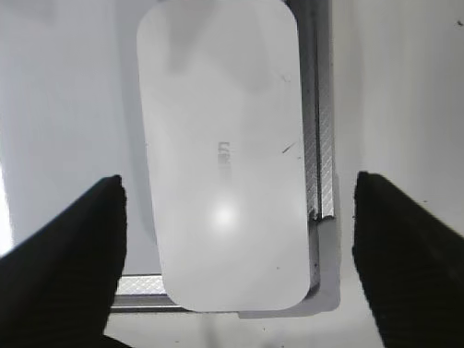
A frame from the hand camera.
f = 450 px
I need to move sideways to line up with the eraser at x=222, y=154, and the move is 0.005 metres left.
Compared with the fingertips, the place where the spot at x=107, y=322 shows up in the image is lower.
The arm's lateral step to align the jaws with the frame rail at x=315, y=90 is 0.037 metres right.
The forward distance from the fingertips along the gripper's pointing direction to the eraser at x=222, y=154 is 0.054 metres.
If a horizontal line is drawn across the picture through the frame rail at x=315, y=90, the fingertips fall below it.
